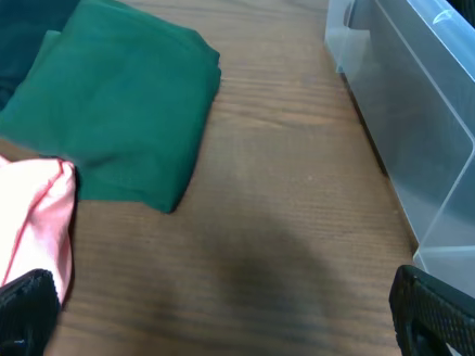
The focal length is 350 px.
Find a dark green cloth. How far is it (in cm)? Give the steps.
Pixel: (107, 107)
Endpoints: (30, 74), (199, 137)
Span in pixels = √((199 − 30)² + (137 − 74)²) = 180 px
Real span ≈ 12.3 cm
Depth = focal length × real span / span in pixels = 350 × 12.3 / 180 = 23.9 cm
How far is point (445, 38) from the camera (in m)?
0.176
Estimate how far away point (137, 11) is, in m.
0.293
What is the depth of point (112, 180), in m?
0.247
